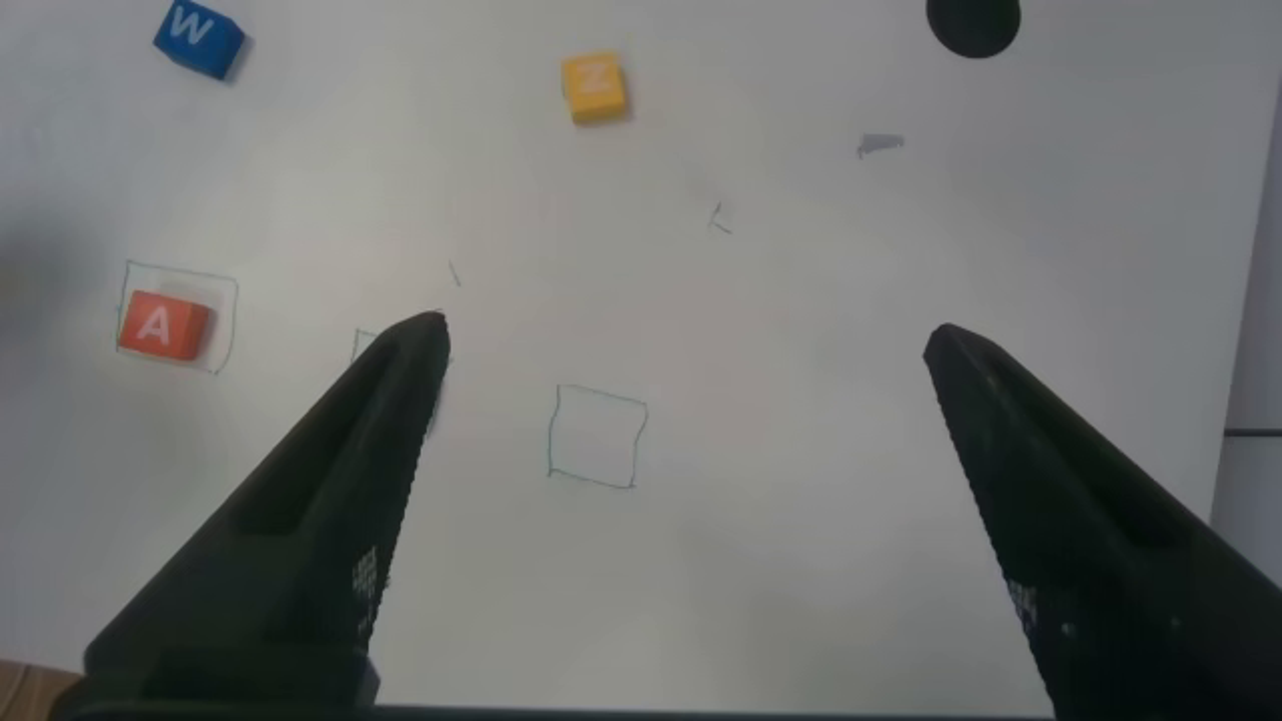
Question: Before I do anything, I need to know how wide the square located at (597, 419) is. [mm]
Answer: 47 mm

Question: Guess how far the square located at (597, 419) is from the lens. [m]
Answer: 0.352 m

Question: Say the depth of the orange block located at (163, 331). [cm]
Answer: 32.1 cm

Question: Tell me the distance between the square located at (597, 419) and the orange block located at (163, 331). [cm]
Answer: 22.2 cm

